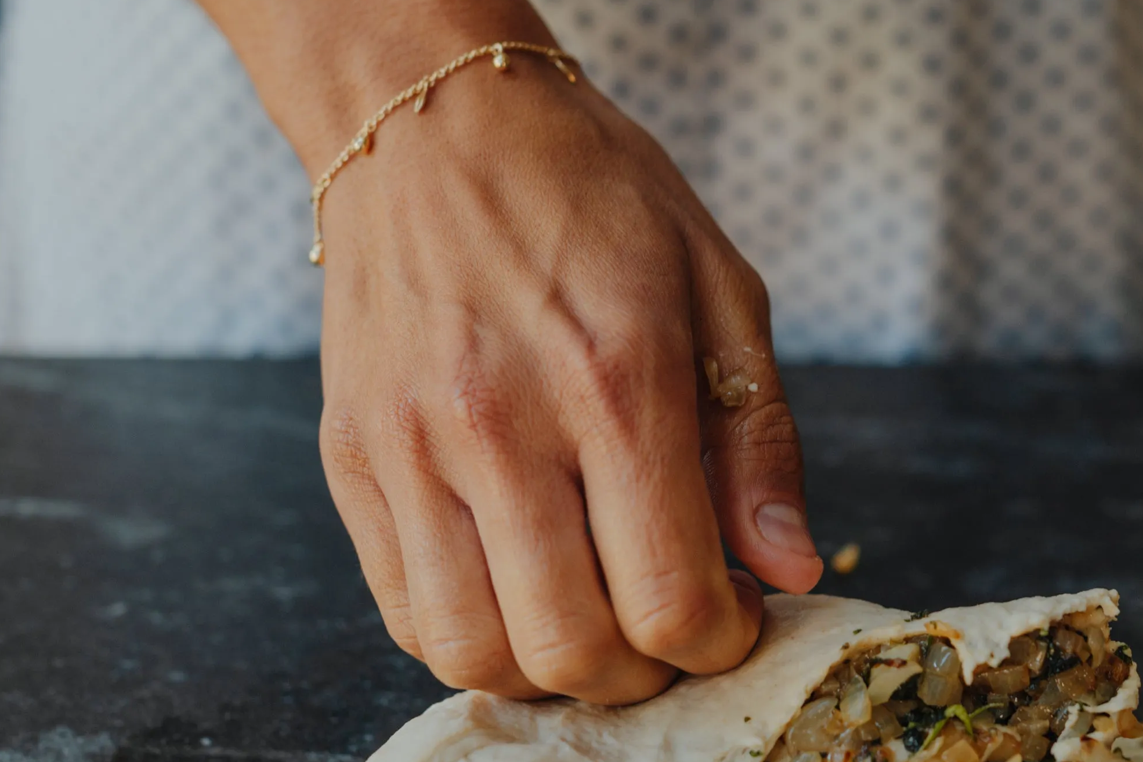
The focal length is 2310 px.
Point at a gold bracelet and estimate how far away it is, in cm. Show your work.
Position in the image: (418, 104)
Endpoints: (309, 199), (546, 44)
Span in pixels = √((546 − 309)² + (199 − 44)²) = 283 px
Actual span ≈ 5.8 cm
Depth = focal length × actual span ÷ span in pixels = 2310 × 5.8 ÷ 283 = 47.3 cm
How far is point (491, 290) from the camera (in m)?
0.447
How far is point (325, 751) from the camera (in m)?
0.512
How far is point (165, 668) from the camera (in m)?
0.540
